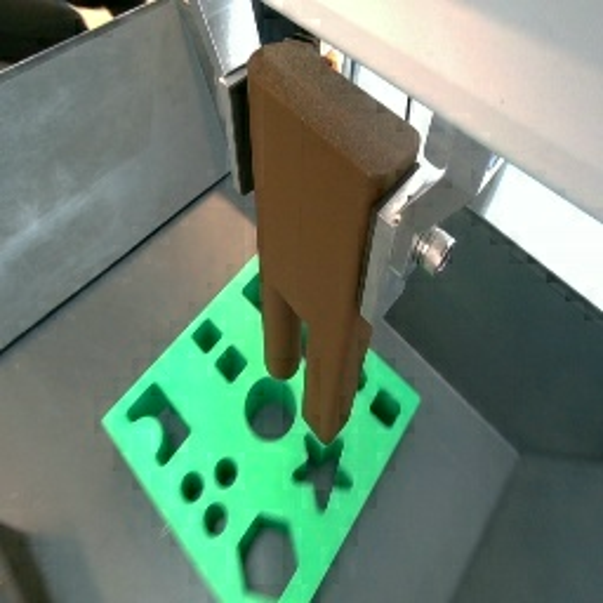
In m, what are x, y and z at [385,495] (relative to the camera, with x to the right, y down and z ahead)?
(0.095, 0.154, 0.386)

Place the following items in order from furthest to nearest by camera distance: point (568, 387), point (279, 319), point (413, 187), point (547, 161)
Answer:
point (568, 387) > point (279, 319) > point (413, 187) > point (547, 161)

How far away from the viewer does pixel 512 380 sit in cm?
38.8

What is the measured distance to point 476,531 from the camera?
372 millimetres

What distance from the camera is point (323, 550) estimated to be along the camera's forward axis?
0.32 meters

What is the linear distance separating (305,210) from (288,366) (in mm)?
102

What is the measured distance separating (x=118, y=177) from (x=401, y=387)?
0.42 metres

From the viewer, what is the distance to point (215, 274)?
1.660 ft

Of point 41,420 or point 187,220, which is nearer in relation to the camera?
point 41,420

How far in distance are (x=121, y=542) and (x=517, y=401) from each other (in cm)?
42.3

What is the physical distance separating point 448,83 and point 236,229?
485 mm

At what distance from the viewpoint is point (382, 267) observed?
0.381 ft

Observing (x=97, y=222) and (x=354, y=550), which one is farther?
(x=97, y=222)

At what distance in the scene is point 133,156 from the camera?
20.38 inches

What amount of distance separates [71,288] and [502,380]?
1.737 ft

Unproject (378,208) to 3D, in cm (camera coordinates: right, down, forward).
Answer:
(2.5, -2.1, 10.8)

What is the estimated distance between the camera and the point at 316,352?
0.17m

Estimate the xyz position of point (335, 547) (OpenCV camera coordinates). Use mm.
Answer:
(36, 160, 317)

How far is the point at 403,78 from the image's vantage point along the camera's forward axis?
80mm

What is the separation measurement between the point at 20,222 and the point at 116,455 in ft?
0.83

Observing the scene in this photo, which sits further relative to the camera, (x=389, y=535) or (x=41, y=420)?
(x=41, y=420)

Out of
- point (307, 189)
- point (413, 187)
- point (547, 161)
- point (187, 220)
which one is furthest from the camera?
point (187, 220)

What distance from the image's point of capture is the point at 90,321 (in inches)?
18.46
